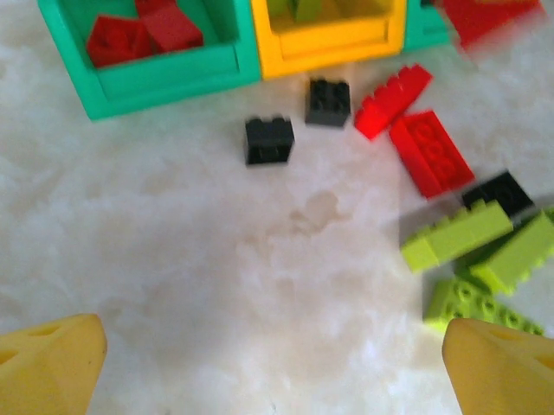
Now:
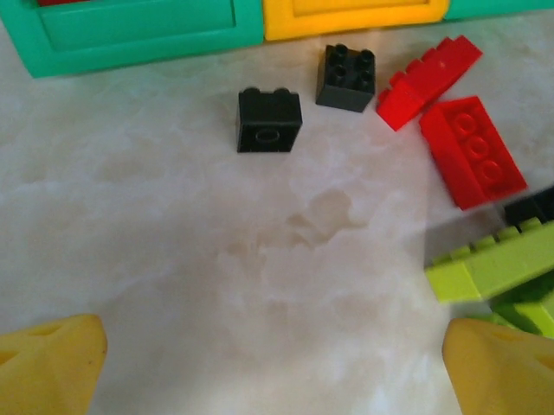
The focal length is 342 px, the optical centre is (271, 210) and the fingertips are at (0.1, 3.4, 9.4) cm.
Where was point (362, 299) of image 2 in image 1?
[351, 273]
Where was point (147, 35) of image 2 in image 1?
[173, 82]
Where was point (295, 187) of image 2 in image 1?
[293, 190]
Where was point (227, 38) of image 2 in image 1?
[232, 79]
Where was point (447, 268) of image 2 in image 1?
[413, 243]
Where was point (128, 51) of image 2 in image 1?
[160, 95]
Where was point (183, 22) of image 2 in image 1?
[199, 71]
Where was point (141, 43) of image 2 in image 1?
[169, 89]
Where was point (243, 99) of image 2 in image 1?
[249, 124]
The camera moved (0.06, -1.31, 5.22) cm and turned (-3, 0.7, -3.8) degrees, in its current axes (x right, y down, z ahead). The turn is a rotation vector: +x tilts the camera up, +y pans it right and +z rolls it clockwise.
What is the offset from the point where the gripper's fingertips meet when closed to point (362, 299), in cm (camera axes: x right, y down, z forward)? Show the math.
Match in image 1: (351, 273)
Lens distortion: small
Corrected for the turn = (351, 273) rotated by (3, -0.7, 3.8) degrees = (342, 259)
Disparity in y = 259 − 299 = -40 px
Pixels from centre = 259 − 210 = 49 px
Depth = (focal length × move down − pixels from centre × move ahead) ÷ disparity = (342 × (-1.31) − 49 × 5.22) ÷ (-40) = (-448.02 − 255.78) ÷ (-40) = -703.8 ÷ (-40) = 17.6 cm
Right of the camera = (x − centre x) × depth ÷ focal length = (362 − 271) × 17.6 ÷ 342 = 4.7 cm
Down from the camera = (y − centre y) × depth ÷ focal length = (299 − 210) × 17.6 ÷ 342 = 4.6 cm
Offset = (right, down, depth) − fingertips = (4.7, 4.6, 17.6) − (0.1, 3.4, 9.4) = (4.6, 1.2, 8.2) cm
Between the fingers? no
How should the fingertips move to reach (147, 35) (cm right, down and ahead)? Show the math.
Match in image 1: (173, 82)
Lens distortion: small
Corrected for the turn = (173, 82) rotated by (3, -0.7, 3.8) degrees = (176, 54)
Disparity in x = 176 − 147 = 29 px
Pixels from centre = 176 − 271 = -95 px
Depth = (focal length × move right − pixels from centre × move ahead) ÷ disparity = (342 × 0.06 − (-95) × 5.22) ÷ 29 = (20.52 − (-495.9)) ÷ 29 = 516.42 ÷ 29 = 17.8 cm
Right of the camera ≈ -6.5 cm
Down from the camera ≈ -9.3 cm
Offset = (right, down, depth) − fingertips = (-6.5, -9.3, 17.8) − (0.1, 3.4, 9.4) = (-6.6, -12.7, 8.4) cm
Between the fingers? no
